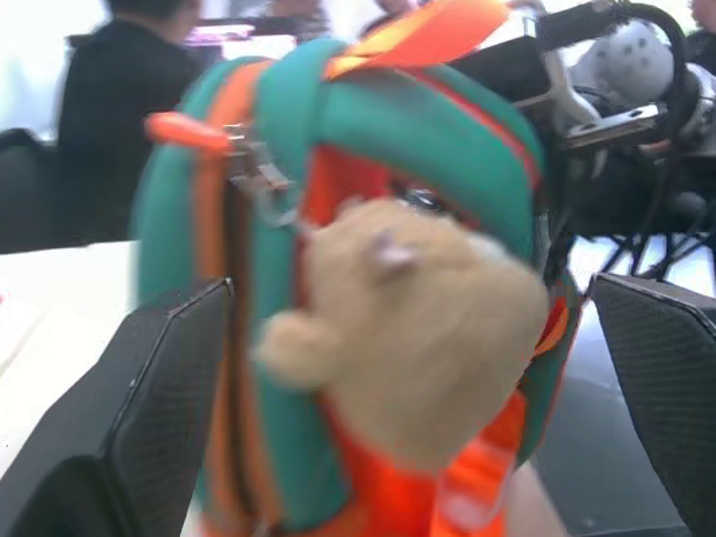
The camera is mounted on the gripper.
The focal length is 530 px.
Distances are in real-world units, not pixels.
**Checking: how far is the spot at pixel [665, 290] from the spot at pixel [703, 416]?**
23 mm

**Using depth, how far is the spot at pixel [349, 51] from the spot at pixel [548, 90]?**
91 mm

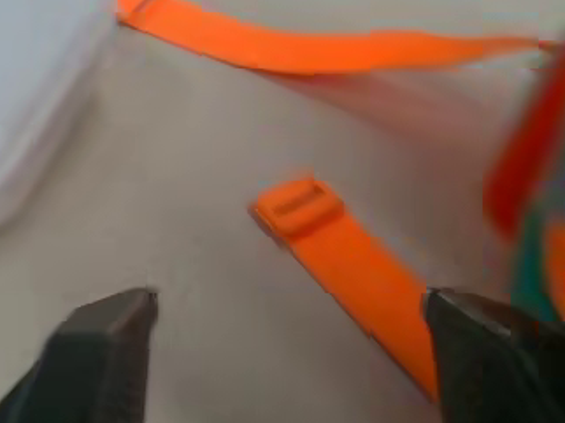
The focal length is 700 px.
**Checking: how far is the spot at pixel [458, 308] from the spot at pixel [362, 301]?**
91 mm

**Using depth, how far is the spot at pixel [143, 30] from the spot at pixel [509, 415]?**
206 mm

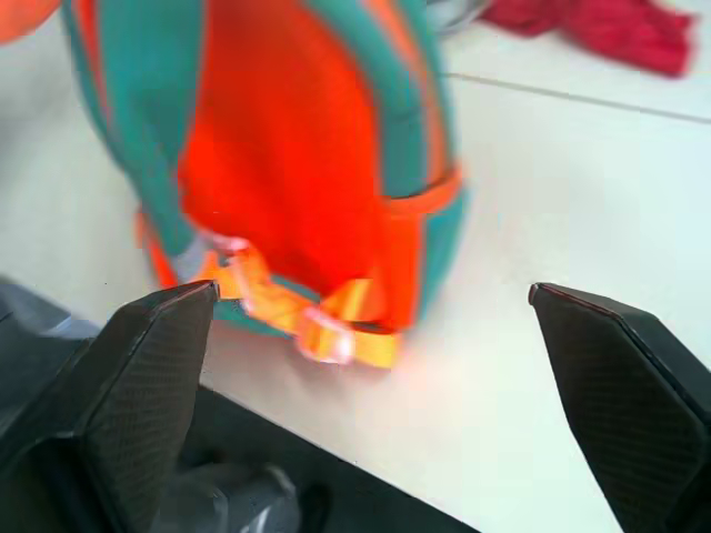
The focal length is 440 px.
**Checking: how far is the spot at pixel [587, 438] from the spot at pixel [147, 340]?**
79 mm

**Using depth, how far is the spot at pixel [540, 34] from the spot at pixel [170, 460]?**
494 mm

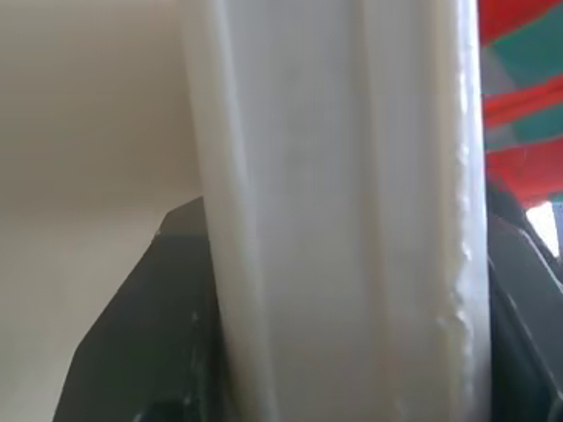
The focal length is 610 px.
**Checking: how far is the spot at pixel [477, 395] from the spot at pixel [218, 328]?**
27 mm

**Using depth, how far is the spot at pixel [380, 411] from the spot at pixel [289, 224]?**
22 mm

